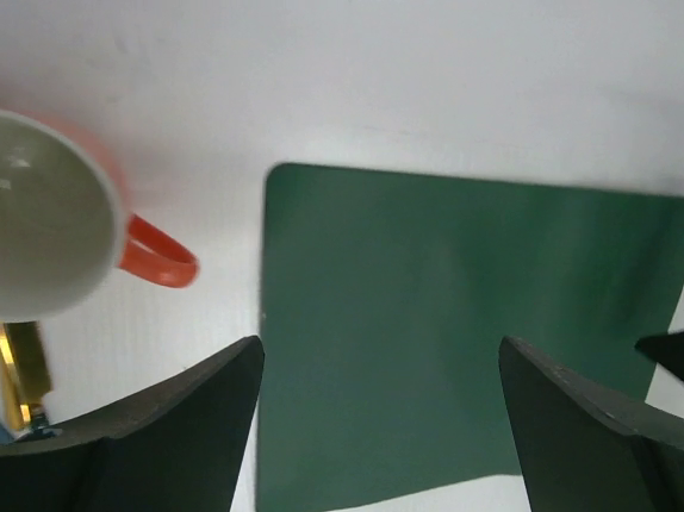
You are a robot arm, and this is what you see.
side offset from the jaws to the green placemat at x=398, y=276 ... 1.8 cm to the right
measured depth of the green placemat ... 36.3 cm
